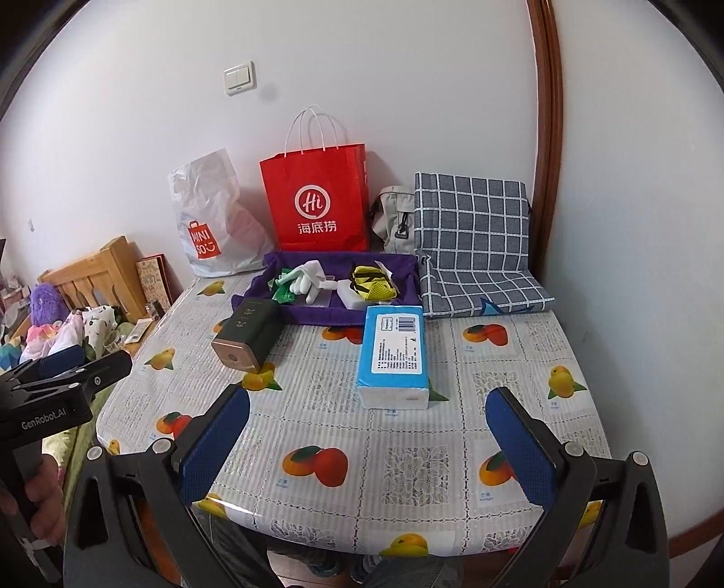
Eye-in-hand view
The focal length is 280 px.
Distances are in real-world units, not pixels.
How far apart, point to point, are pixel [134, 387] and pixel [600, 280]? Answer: 1000 mm.
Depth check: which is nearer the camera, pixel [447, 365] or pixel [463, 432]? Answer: Pixel [463, 432].
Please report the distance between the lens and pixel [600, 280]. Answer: 450 mm.
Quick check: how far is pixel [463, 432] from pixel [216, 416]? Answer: 326 mm.
